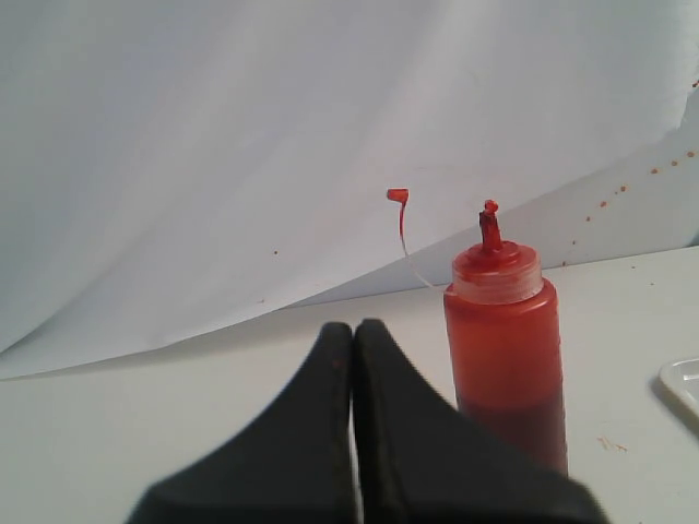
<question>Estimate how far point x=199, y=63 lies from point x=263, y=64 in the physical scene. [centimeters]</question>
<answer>6.8 centimeters</answer>
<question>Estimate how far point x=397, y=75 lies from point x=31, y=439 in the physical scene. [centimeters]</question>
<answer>52.1 centimeters</answer>
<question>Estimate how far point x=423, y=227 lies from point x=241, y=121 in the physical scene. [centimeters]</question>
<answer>23.4 centimeters</answer>
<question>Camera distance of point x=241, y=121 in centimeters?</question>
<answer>58.5 centimeters</answer>
